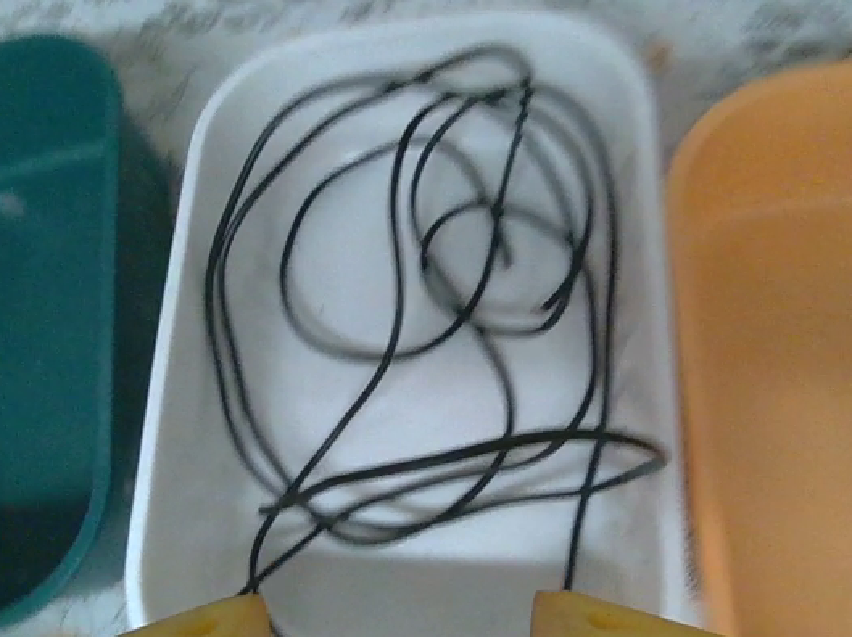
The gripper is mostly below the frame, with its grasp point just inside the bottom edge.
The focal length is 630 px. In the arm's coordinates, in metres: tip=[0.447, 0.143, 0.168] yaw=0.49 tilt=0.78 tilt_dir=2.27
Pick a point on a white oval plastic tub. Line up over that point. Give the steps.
White oval plastic tub: at (432, 610)
Going straight down, the gripper lands at: (479, 604)
Error right in the image ~ -0.017 m
Error up in the image ~ -0.002 m
Image right, in the arm's axes = (cos(yaw), sin(yaw)) = (cos(0.49), sin(0.49)) = (0.882, 0.471)
Image up, in the arm's axes = (-sin(yaw), cos(yaw)) = (-0.471, 0.882)
Move = error right * image right + error up * image up = -0.017 * (0.882, 0.471) + (-0.002) * (-0.471, 0.882) = (-0.014, -0.010) m
Goal = tip + move = (0.447, 0.143) + (-0.014, -0.010) = (0.433, 0.133) m
Distance to move = sqrt((-0.014)**2 + (-0.010)**2) = 0.017 m
Lined up to begin with (within 0.02 m)? 0.017 < 0.02, so yes
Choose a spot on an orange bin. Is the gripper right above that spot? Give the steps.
Orange bin: at (786, 180)
Going straight down, the gripper lands at: (479, 604)
Error right in the image ~ 0.123 m
Error up in the image ~ 0.146 m
Image right, in the arm's axes = (cos(yaw), sin(yaw)) = (cos(0.49), sin(0.49)) = (0.882, 0.471)
Image up, in the arm's axes = (-sin(yaw), cos(yaw)) = (-0.471, 0.882)
Move = error right * image right + error up * image up = 0.123 * (0.882, 0.471) + 0.146 * (-0.471, 0.882) = (0.040, 0.187) m
Goal = tip + move = (0.447, 0.143) + (0.040, 0.187) = (0.487, 0.330) m
Distance to move = sqrt(0.040**2 + 0.187**2) = 0.191 m
Lined up (within 0.02 m)? 0.191 >= 0.02, so no
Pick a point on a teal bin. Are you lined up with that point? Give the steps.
Teal bin: at (21, 193)
Going straight down, the gripper lands at: (479, 604)
Error right in the image ~ -0.225 m
Error up in the image ~ 0.204 m
Image right, in the arm's axes = (cos(yaw), sin(yaw)) = (cos(0.49), sin(0.49)) = (0.882, 0.471)
Image up, in the arm's axes = (-sin(yaw), cos(yaw)) = (-0.471, 0.882)
Move = error right * image right + error up * image up = -0.225 * (0.882, 0.471) + 0.204 * (-0.471, 0.882) = (-0.295, 0.074) m
Goal = tip + move = (0.447, 0.143) + (-0.295, 0.074) = (0.152, 0.217) m
Distance to move = sqrt((-0.295)**2 + 0.074**2) = 0.304 m
Lined up (within 0.02 m)? 0.304 >= 0.02, so no
